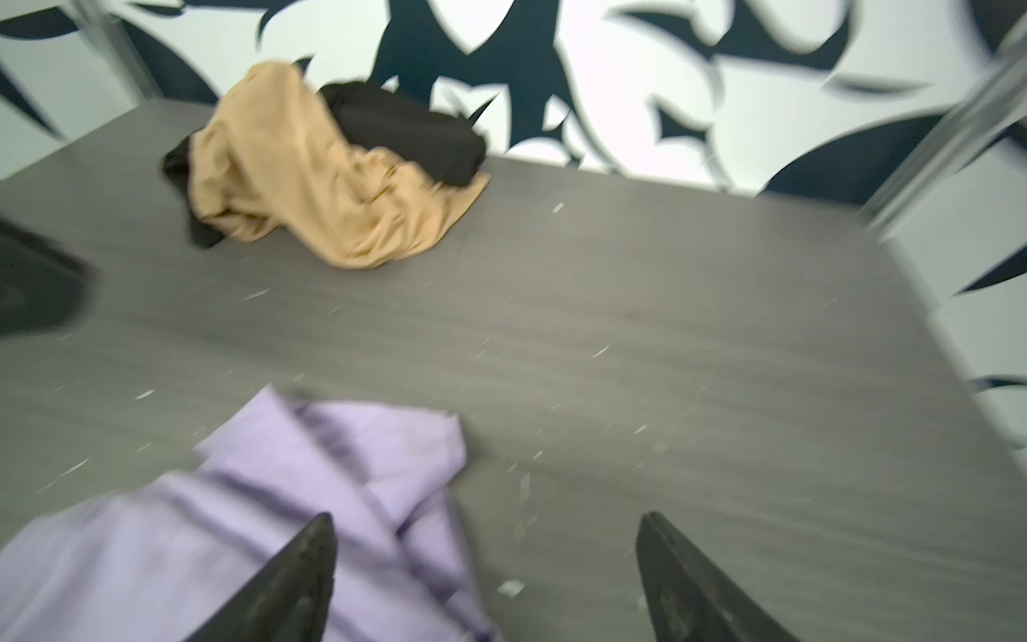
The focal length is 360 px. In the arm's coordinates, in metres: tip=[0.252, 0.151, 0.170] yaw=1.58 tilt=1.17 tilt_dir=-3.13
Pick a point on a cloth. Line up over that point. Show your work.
Cloth: pixel (280, 170)
Spot straight below the gripper: (490, 598)
Error right in the image ~ -0.213 m
Error up in the image ~ 0.329 m
Image right, in the arm's axes = (cos(yaw), sin(yaw)) = (cos(1.58), sin(1.58)) = (-0.009, 1.000)
Image up, in the arm's axes = (-sin(yaw), cos(yaw)) = (-1.000, -0.009)
Move = error right * image right + error up * image up = -0.213 * (-0.009, 1.000) + 0.329 * (-1.000, -0.009) = (-0.327, -0.216) m
New position = tip + move = (0.252, 0.151) + (-0.327, -0.216) = (-0.075, -0.065) m
Length of the move = sqrt((-0.327)**2 + (-0.216)**2) = 0.392 m
Lined up already (within 0.02 m)? 0.392 >= 0.02, so no
